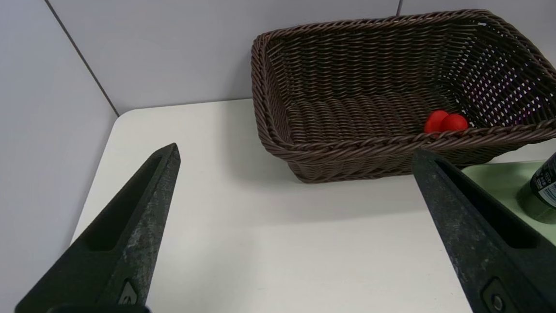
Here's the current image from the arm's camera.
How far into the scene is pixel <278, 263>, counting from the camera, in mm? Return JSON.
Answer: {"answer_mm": 312}
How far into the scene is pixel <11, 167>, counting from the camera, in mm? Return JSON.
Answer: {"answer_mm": 279}
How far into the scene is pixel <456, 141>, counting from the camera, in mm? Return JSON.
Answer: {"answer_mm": 271}
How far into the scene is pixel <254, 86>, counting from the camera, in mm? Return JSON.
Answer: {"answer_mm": 323}
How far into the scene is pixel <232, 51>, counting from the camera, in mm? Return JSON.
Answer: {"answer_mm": 412}
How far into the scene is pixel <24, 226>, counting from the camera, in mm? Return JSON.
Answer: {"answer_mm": 287}
